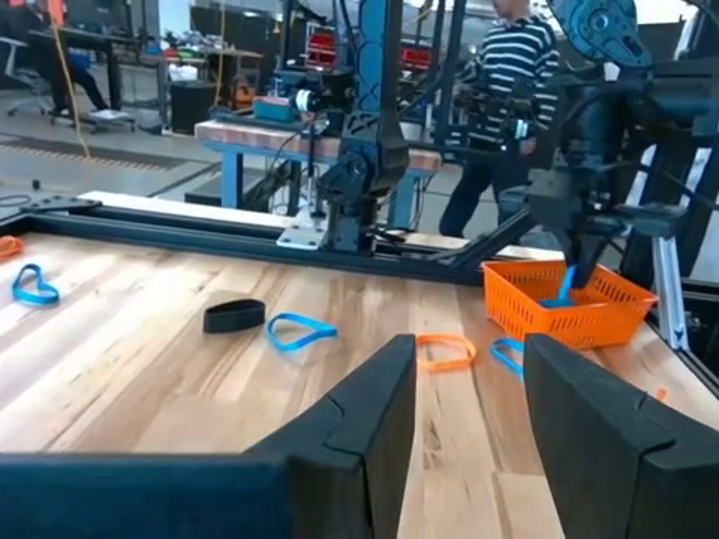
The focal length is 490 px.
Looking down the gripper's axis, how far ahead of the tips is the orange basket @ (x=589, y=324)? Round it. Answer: 32 cm more.
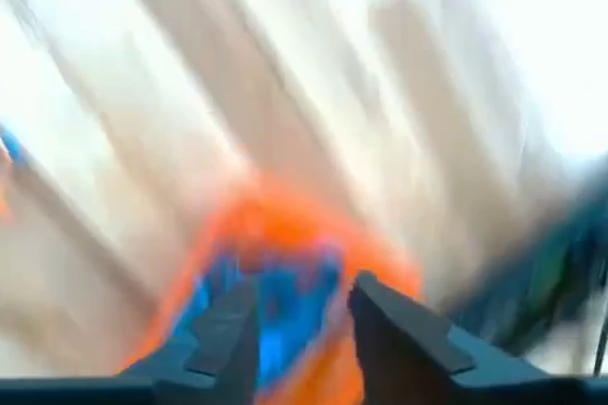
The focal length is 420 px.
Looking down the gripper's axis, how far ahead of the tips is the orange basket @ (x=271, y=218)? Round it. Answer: 13 cm more.
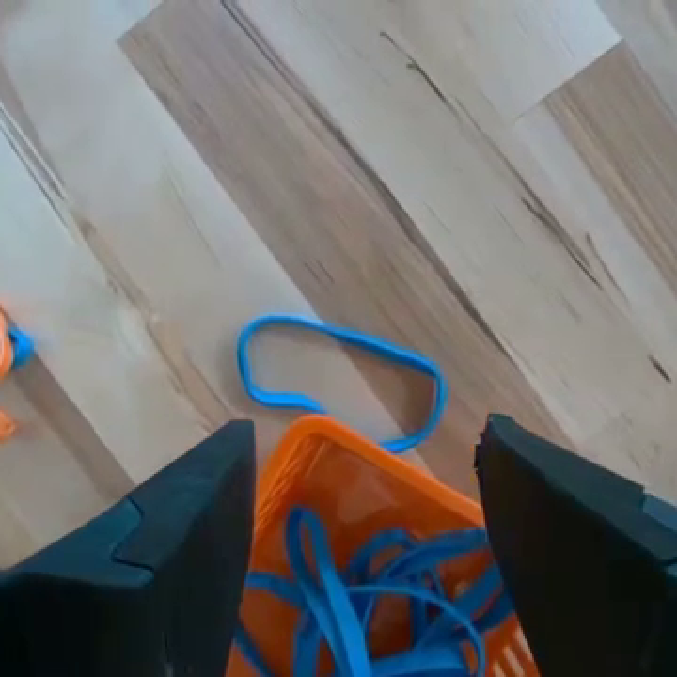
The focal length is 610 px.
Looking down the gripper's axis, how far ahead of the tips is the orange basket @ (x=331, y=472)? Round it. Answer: 8 cm more.
